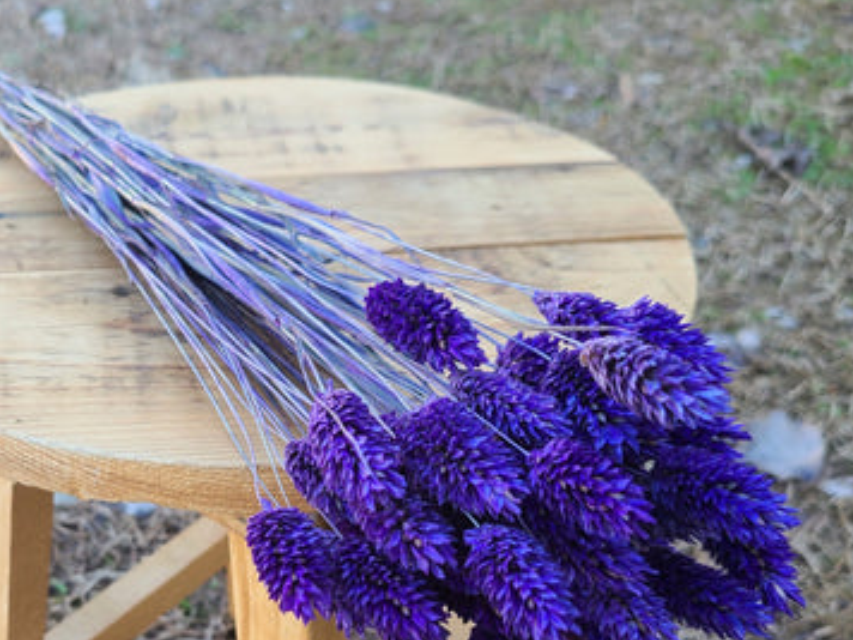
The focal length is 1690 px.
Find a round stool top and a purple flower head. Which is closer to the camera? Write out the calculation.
Round stool top: pixel (97, 351), depth ≈ 63.8 cm
Purple flower head: pixel (655, 382), depth ≈ 50.2 cm
Comparison: 50.2 < 63.8
Answer: purple flower head
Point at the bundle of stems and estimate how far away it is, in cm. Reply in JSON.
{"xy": [430, 442], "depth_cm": 52.2}
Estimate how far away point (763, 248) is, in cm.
125.9
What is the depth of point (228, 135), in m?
0.775
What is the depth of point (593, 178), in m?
0.739
